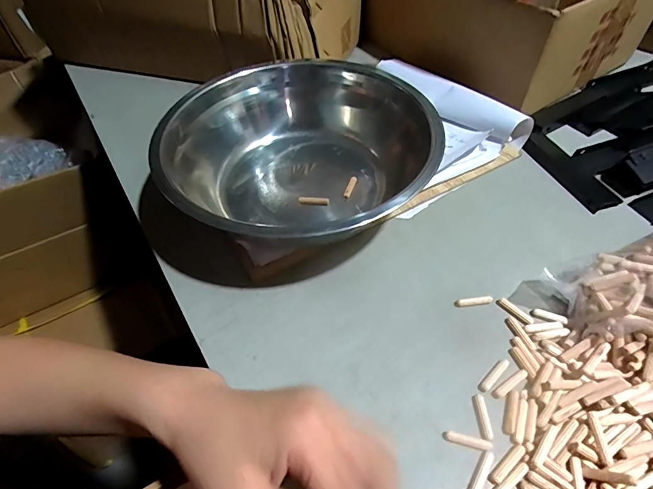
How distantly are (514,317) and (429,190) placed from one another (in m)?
0.15

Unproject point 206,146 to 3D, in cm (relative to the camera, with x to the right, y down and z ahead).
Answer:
(-12.1, -9.9, 39.5)

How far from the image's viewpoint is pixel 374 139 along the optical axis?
37.6 cm

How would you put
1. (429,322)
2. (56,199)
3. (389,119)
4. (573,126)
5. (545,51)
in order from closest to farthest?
1. (429,322)
2. (389,119)
3. (545,51)
4. (573,126)
5. (56,199)

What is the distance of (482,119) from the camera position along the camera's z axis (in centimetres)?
43.2

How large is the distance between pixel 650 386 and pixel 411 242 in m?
0.19

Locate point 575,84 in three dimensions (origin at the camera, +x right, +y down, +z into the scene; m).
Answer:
(0.308, -0.198, 0.485)

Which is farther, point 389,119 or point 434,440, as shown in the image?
point 389,119

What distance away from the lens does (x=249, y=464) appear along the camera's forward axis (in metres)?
0.20

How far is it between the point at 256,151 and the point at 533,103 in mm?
323

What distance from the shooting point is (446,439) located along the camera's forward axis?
0.26 meters

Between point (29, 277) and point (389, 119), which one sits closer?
point (389, 119)

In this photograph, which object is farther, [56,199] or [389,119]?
[56,199]

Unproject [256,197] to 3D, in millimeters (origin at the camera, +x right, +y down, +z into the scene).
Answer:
(-70, -48, 393)

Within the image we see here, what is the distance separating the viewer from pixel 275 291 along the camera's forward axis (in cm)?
33.7

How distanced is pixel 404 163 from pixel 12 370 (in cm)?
35.8

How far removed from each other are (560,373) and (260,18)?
434 mm

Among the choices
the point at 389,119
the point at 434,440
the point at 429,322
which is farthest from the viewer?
the point at 389,119

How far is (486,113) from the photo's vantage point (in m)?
0.43

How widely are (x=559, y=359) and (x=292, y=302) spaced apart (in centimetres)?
20.4

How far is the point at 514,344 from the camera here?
11.67 inches

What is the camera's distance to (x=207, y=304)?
331 mm

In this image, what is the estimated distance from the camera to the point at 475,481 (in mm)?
242
